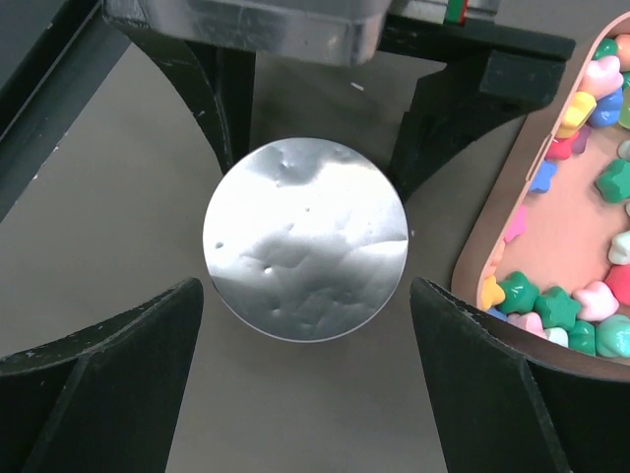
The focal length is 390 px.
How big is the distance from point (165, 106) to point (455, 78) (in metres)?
0.16

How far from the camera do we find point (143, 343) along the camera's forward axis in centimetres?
9.6

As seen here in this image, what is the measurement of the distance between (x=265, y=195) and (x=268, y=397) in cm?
12.8

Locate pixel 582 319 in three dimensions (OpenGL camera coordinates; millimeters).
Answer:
(148, -44, -212)

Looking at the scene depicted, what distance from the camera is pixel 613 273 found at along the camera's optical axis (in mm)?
214

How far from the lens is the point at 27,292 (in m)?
0.22

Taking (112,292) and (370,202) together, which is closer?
(370,202)

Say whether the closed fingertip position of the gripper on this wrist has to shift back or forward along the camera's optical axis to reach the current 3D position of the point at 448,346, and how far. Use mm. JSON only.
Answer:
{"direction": "back", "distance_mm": 39}

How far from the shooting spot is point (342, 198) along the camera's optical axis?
15.3cm

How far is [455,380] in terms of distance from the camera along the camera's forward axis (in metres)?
0.10

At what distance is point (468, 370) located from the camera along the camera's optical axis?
0.315ft

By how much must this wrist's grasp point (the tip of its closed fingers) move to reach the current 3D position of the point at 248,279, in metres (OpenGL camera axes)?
(-0.022, 0.005, -0.002)

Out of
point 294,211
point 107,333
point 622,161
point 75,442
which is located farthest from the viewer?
point 622,161

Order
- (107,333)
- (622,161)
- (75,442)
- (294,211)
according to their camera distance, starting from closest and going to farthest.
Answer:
(75,442) < (107,333) < (294,211) < (622,161)

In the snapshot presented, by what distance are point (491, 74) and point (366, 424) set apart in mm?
193

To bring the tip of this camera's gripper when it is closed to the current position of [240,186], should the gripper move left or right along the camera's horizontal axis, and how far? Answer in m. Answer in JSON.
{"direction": "left", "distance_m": 0.025}

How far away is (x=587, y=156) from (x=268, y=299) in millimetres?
200

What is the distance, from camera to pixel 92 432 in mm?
74

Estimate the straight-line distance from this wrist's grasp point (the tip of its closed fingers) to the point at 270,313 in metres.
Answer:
0.02

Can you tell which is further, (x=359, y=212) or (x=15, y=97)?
(x=15, y=97)

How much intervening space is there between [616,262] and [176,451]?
0.27 metres

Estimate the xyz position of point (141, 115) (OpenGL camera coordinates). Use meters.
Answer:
(-0.098, 0.070, -0.217)

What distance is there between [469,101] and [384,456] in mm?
200

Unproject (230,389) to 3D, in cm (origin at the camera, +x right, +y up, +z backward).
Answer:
(-4.8, -8.6, -22.0)

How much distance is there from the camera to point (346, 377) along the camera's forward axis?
0.22 m

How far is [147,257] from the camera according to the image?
0.715 feet

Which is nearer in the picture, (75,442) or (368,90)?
(75,442)
